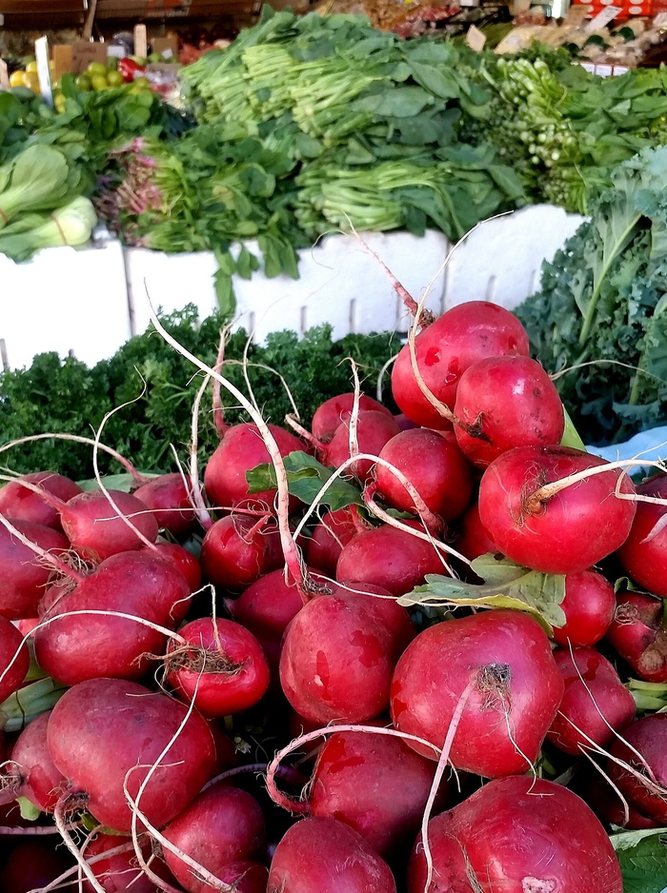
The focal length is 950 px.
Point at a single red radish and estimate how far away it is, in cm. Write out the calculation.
Position in the image: (493, 695)
Edge pixels: (392, 684), (561, 697)
Apparent size = √((561 − 392)² + (697 − 684)²) = 169 px
Real size ≈ 4.8 cm
Depth = focal length × real size ÷ apparent size = 950 × 4.8 ÷ 169 = 27.0 cm
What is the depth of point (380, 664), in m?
0.286
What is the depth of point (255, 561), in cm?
36.2
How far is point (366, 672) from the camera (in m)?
0.282
